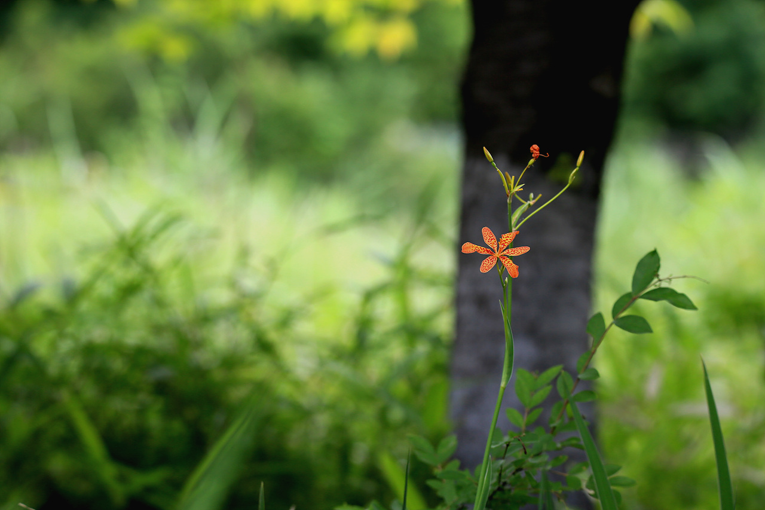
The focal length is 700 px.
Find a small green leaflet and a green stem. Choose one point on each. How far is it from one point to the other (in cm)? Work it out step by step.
Small green leaflet: pixel (670, 298), depth ≈ 57.5 cm
Green stem: pixel (503, 374), depth ≈ 48.6 cm
Offset across the image ≈ 15.9 cm
Depth offset = 57.5 - 48.6 = 8.9 cm
Distance = √(offset across the image² + depth offset²) = √(15.9² + 8.9²) = 18.2 cm
